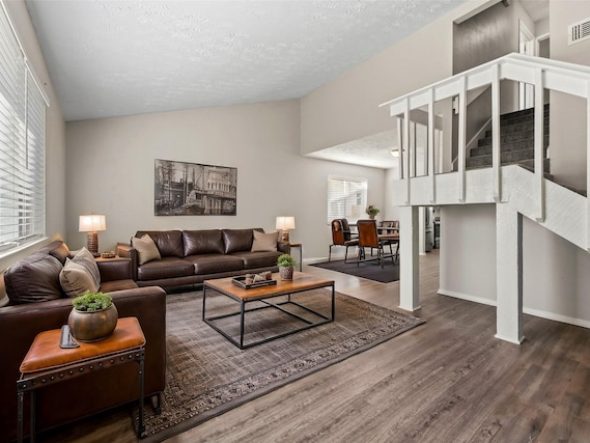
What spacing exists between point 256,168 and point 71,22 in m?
3.86

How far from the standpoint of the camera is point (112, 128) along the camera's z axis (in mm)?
4571

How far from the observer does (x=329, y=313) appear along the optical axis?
330cm

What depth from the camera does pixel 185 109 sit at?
16.6 feet

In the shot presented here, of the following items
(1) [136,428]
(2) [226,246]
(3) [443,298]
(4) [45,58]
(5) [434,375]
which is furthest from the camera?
(2) [226,246]

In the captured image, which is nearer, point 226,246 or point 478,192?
point 478,192

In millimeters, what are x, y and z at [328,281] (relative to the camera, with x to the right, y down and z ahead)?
(331, 599, 3037)

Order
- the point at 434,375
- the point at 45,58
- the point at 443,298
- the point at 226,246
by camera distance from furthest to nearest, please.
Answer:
the point at 226,246 → the point at 443,298 → the point at 45,58 → the point at 434,375

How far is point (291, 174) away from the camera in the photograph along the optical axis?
655 cm

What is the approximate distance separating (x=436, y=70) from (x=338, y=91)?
1.83m

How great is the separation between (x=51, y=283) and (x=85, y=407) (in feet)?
2.32

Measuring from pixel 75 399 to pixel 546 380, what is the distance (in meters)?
2.79

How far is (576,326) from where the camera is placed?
116 inches

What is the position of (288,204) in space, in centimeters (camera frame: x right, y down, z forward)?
(-13, -36, 652)

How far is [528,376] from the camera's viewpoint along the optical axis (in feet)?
6.76

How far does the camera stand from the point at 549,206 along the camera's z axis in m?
2.43

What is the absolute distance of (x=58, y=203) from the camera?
3782 mm

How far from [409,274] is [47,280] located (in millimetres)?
3176

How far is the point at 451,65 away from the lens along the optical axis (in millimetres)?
4073

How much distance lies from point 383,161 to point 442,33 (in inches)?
132

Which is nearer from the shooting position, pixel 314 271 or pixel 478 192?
pixel 478 192

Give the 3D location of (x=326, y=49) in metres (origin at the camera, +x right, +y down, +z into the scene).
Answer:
(0.42, -2.35, 4.15)

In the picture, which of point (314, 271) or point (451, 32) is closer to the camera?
point (451, 32)
